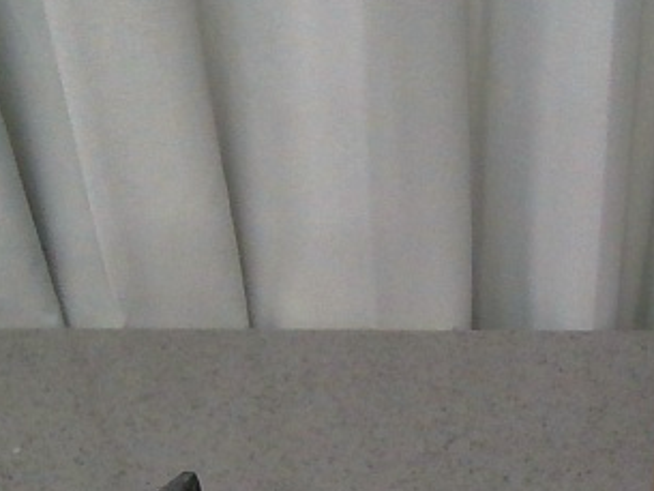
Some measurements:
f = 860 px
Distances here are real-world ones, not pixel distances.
Pixel (412, 131) and pixel (466, 134) sit about five centimetres from each other.
The distance from the camera to pixel (354, 333) is sixty-five centimetres.
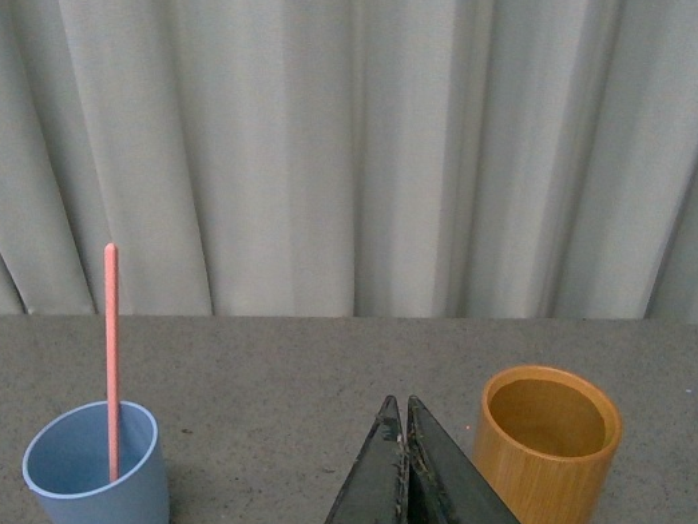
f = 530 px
Pixel (606, 326) and pixel (108, 137) sit about fifty-eight centimetres from each other.
The distance from the camera to pixel (334, 99) is fifty-three centimetres.
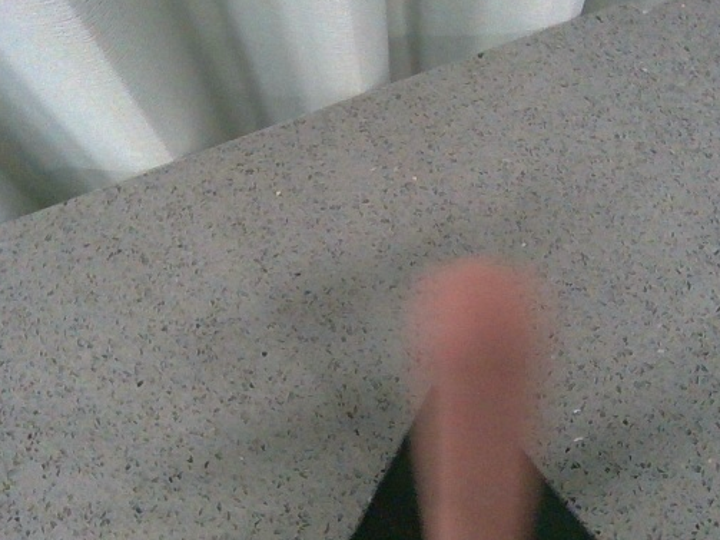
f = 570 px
Pixel (374, 446) and pixel (224, 259) sit about eleven centimetres from each other.
The distance from the camera to pixel (98, 328) is twenty-seven centimetres.
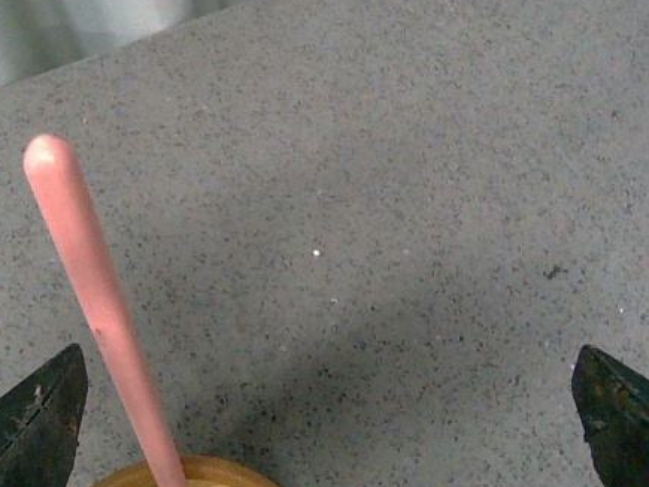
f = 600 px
Pixel (140, 147) and pixel (519, 205) sit about twenty-one centimetres from each other.
The distance from the camera to pixel (519, 205) is thirty-three centimetres.
